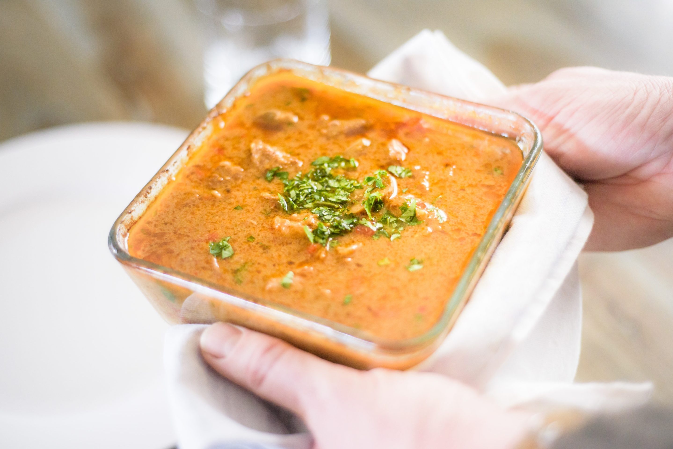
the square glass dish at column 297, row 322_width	14.5 cm
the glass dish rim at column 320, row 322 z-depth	37.7 cm
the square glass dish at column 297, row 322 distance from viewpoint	38.0 cm
